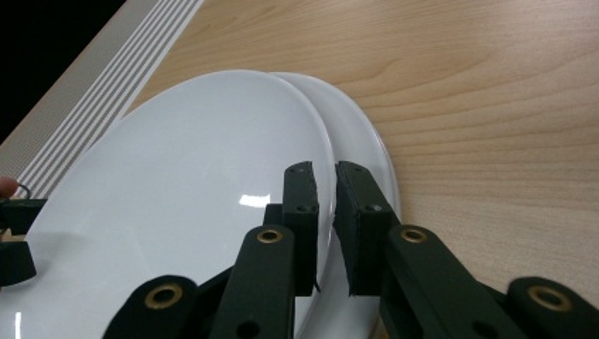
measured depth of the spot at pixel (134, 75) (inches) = 14
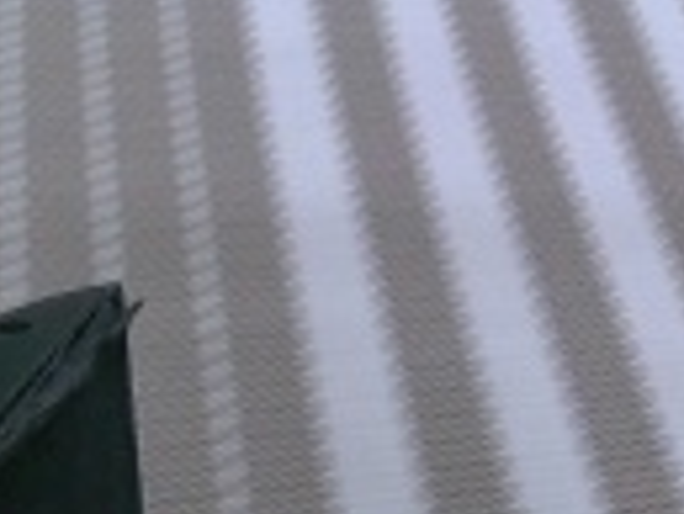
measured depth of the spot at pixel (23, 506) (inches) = 3
